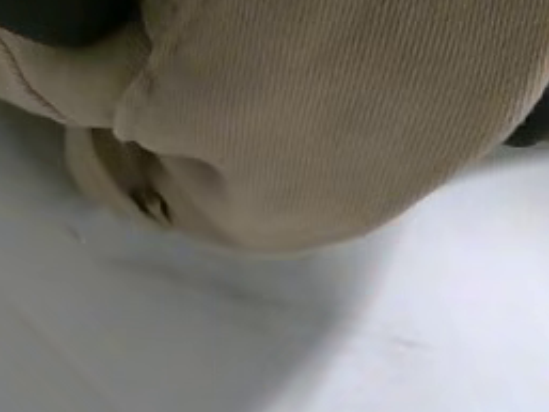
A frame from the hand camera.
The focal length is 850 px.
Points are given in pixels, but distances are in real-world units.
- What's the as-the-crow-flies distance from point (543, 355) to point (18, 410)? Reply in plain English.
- The direct distance between point (543, 355) and point (18, 410) works out to 14.3 cm.
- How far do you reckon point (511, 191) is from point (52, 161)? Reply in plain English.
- The distance separating point (511, 191) and point (52, 161) is roughly 16.2 cm.
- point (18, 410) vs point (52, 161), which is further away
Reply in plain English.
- Of point (18, 410) and point (52, 161), the one with the larger depth is point (52, 161).
